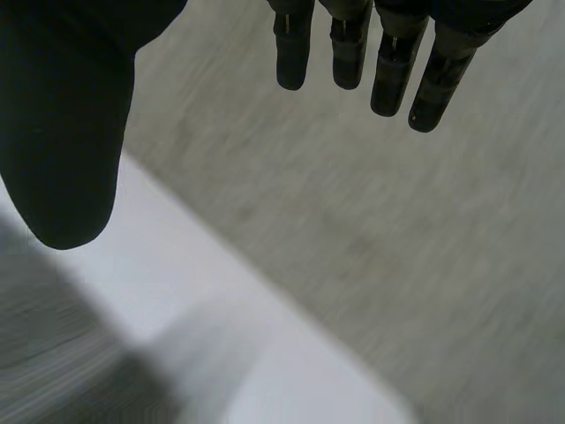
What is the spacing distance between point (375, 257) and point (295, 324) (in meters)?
0.173

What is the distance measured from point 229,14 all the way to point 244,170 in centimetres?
26.4

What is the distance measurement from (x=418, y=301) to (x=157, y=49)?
63.1 cm

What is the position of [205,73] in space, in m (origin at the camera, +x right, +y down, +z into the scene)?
(-0.130, -0.238, 0.609)

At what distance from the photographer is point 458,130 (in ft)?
1.709

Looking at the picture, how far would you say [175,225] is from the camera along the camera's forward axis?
0.566 metres

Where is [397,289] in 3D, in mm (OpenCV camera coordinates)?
(195, 132, 571)

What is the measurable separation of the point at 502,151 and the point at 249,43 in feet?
1.423

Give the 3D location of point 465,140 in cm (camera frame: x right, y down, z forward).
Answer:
(28.0, -10.4, 52.0)

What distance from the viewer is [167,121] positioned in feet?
2.092

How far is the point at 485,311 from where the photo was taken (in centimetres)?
54.2

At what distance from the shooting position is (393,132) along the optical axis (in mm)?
545

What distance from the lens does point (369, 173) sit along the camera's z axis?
1.839 feet

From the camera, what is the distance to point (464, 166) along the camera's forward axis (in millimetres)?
525

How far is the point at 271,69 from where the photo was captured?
58.0cm

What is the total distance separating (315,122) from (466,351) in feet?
1.456

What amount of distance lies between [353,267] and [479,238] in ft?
0.651

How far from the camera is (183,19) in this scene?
0.607 meters
